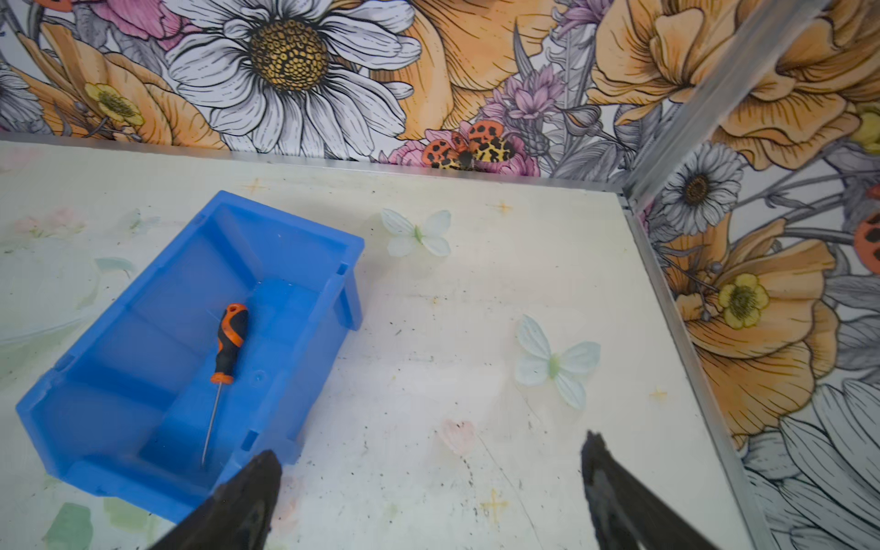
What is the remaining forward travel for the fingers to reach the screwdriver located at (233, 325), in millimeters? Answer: About 210 mm along the axis.
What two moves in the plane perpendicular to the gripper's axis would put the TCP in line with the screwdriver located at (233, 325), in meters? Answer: It's 0.203 m left and 0.091 m down in the gripper's frame.
